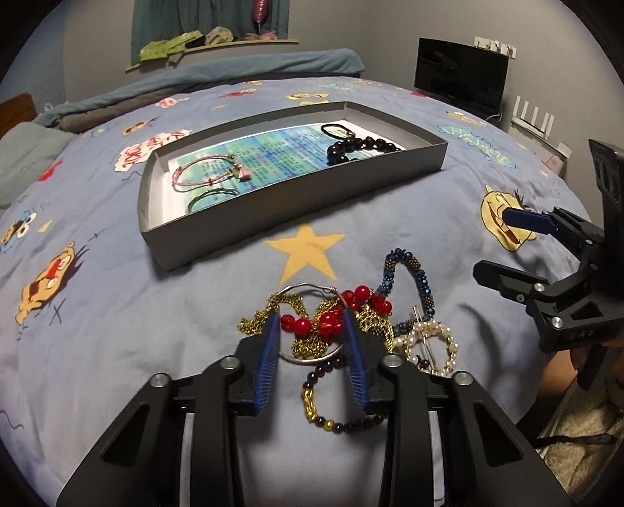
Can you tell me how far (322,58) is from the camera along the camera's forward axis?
95.5cm

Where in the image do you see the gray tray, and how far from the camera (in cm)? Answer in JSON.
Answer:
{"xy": [273, 211], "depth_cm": 15.7}

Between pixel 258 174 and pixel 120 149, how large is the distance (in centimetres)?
38.3

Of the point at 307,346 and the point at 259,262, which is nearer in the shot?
the point at 307,346

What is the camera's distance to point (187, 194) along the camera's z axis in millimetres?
204

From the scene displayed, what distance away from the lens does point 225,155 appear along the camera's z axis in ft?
0.827

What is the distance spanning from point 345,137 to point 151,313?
0.937 feet

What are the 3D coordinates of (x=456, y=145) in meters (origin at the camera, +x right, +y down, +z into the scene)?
(0.238, -0.185, 0.314)

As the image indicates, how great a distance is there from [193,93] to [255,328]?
3.444ft

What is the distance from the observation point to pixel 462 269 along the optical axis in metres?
0.165

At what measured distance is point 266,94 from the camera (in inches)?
22.63

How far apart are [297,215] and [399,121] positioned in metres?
0.208

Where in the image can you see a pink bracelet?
[207,174]

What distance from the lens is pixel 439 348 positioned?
0.130 metres

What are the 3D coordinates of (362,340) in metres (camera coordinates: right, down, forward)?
(0.020, 0.032, 0.089)

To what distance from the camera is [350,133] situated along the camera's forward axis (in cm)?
29.0

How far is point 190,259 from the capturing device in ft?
0.475

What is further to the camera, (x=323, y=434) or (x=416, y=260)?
(x=416, y=260)

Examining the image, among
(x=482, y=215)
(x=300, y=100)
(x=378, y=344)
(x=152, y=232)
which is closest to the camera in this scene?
(x=378, y=344)

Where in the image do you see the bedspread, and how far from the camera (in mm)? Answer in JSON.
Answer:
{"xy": [156, 312], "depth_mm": 119}
